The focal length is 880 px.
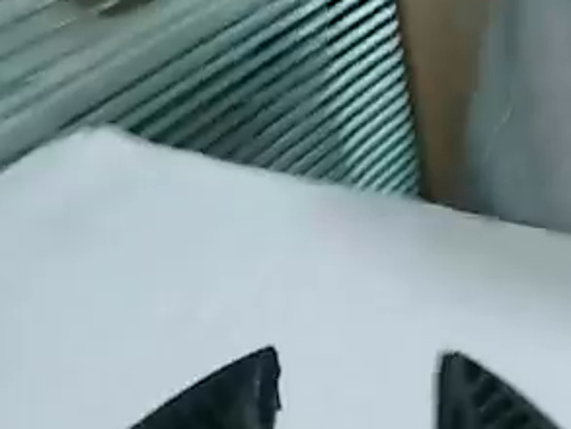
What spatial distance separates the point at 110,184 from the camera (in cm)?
66.2

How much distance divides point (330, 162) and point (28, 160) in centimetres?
39.6

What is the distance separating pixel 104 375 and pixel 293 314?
0.112 metres

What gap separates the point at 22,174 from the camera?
0.701 m

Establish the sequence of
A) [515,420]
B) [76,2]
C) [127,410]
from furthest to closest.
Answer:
[76,2] > [127,410] > [515,420]

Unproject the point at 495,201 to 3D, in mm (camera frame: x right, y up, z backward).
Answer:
(133, 8, -548)

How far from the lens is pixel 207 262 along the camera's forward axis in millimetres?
564

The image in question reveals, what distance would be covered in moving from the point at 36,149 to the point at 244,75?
23.8cm

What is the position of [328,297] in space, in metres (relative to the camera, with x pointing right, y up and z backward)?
(0.025, -0.049, -0.513)

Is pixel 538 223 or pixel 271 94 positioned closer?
pixel 538 223

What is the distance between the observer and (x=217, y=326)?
51.5cm

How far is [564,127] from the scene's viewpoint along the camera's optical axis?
488 mm

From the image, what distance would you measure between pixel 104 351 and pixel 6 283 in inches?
4.33

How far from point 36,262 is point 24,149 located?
160 millimetres

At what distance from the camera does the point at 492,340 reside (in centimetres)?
45.8

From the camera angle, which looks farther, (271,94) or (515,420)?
(271,94)

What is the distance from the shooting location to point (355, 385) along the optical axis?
1.496 ft

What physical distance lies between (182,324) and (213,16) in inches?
16.15

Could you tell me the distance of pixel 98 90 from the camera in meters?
0.768

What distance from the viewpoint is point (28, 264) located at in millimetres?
602

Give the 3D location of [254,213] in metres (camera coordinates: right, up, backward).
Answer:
(-0.021, 0.001, -0.596)

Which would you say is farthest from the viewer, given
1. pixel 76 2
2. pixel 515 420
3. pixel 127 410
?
pixel 76 2

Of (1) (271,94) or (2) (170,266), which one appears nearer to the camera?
(2) (170,266)
